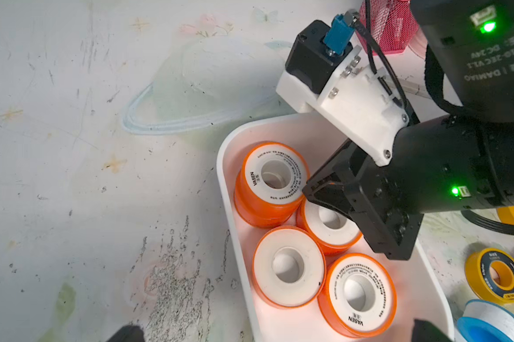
Input: To get my fingers lined up with the yellow spool at [494, 273], which way and how far do I move sideways?
(1) right: 247 mm
(2) left: 247 mm
Output: 1
Input: With 100 mm more along my pointing direction, would I still be short of the yellow spool at [494, 273]?
(1) No
(2) Yes
Output: 2
